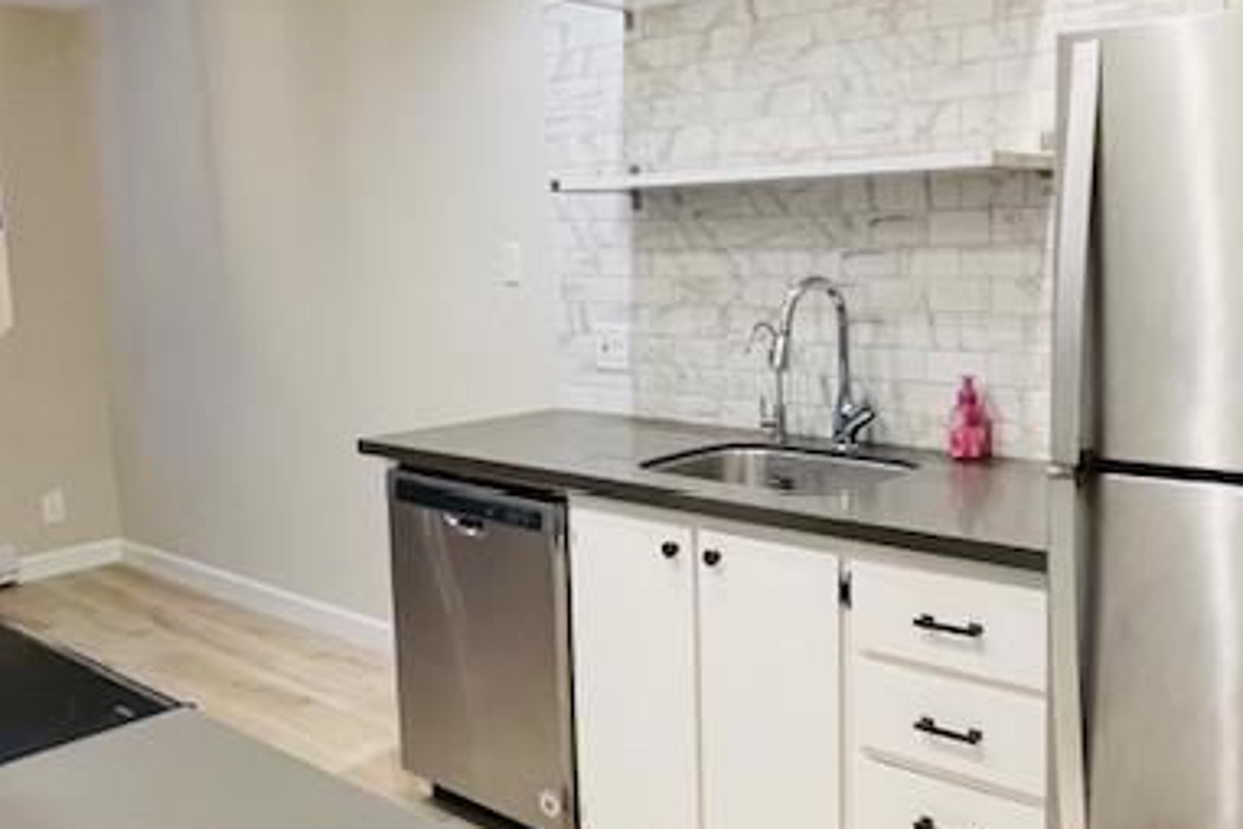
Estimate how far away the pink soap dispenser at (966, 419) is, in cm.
245.1
